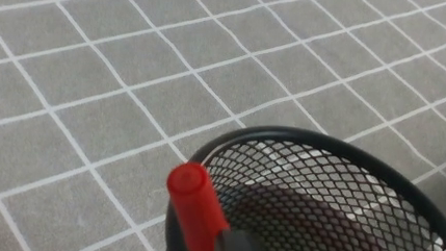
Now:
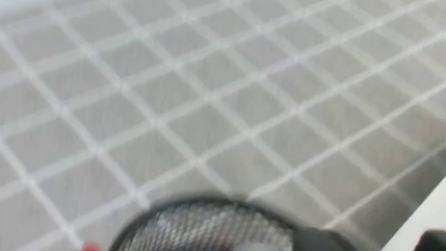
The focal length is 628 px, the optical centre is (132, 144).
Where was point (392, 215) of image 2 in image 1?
[443, 200]
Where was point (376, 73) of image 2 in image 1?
[426, 57]
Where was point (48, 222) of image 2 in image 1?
[69, 155]
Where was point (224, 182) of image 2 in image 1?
hidden
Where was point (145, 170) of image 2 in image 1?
[178, 116]
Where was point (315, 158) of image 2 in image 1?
[362, 132]
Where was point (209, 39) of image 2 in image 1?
out of view
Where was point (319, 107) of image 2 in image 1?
[366, 82]
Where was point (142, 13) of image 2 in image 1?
out of view
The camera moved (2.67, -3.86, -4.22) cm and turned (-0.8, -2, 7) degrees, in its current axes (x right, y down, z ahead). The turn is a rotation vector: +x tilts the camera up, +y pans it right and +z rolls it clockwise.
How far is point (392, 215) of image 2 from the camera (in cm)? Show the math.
In image 1: (443, 200)
Lens distortion: too large to triangulate
Depth: about 38.0 cm
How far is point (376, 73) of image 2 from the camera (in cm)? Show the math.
In image 1: (426, 57)
Lens distortion: small
Without the rotation = (426, 57) rotated by (0.8, 2, -7) degrees = (440, 9)
Shift in x = 440 - 376 = 64 px
Pixels from centre = 440 - 132 = 308 px
Depth = (focal length * move right - pixels from centre * move ahead) / shift = (628 * 2.67 - 308 * (-4.22)) / 64 = (1676.76 - (-1299.76)) / 64 = 2976.52 / 64 = 46.5 cm
